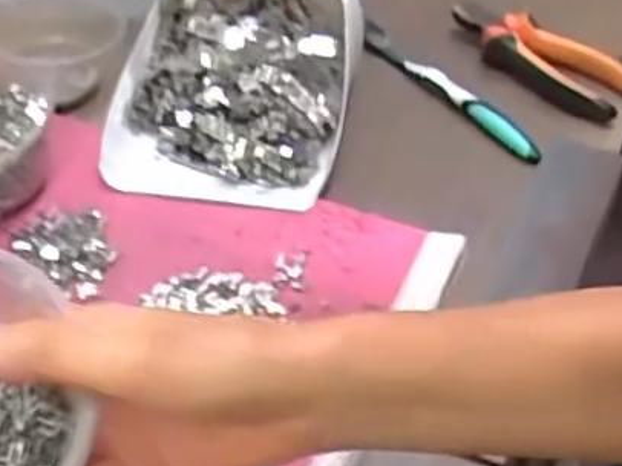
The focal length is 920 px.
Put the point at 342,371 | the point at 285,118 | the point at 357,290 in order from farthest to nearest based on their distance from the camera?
the point at 285,118 → the point at 357,290 → the point at 342,371

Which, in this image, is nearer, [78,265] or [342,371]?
[342,371]

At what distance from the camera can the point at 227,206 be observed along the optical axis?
0.577m

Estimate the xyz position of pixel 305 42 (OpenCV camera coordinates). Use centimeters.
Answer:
(-0.4, -12.7, 61.1)

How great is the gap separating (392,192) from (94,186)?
0.630 feet

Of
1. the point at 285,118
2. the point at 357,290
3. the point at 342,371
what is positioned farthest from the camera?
the point at 285,118

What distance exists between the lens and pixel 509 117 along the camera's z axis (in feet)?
2.064

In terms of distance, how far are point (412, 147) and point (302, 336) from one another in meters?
0.320

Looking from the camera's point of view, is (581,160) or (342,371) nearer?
(342,371)

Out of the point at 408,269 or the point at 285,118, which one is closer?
the point at 408,269

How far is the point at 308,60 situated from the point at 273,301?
0.585 ft

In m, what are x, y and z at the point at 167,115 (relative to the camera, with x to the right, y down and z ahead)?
(-0.097, -0.079, 0.618)

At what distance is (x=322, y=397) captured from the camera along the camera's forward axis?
12.72 inches

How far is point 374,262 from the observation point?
0.539m

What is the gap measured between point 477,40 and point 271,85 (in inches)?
6.82

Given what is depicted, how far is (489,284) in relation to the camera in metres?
0.548

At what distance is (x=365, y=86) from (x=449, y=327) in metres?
0.356

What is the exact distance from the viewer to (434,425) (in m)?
0.350

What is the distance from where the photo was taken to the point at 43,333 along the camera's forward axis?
0.293 m

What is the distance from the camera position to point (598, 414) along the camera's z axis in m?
0.358

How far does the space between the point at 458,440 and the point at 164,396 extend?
0.121 metres

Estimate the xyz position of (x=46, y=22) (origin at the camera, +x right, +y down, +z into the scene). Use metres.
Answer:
(-0.202, -0.161, 0.697)

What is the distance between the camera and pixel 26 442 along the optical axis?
1.090 feet
